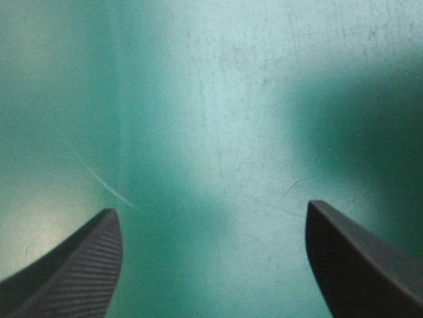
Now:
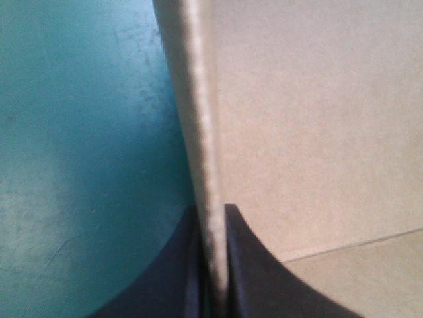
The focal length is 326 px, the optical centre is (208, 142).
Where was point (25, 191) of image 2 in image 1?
[272, 139]
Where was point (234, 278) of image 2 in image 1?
on the gripper
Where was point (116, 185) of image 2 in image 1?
[339, 146]
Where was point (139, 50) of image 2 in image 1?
[367, 45]
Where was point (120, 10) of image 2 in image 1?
[356, 16]
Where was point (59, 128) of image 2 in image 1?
[302, 95]
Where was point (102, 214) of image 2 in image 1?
[327, 168]
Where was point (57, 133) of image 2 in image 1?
[300, 98]
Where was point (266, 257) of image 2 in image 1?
on the gripper
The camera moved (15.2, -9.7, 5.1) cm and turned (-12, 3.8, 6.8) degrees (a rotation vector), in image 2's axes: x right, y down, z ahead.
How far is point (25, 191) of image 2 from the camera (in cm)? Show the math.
Match in image 1: (272, 139)
Lens distortion: small
Corrected for the turn = (272, 139) rotated by (12, -3.8, -6.8) degrees = (246, 64)
Shift in x = 246 - 25 = 221 px
Pixels from centre = 246 - 208 = 38 px
Depth = (focal length * move right - pixels from centre * move ahead) / shift = (326 * 15.2 - 38 * 5.1) / 221 = (4955.2 - 193.8) / 221 = 4761.4 / 221 = 21.5 cm
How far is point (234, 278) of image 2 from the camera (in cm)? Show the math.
Match in image 1: it moves with the camera, so can't triangulate
Depth ~ 7.4 cm
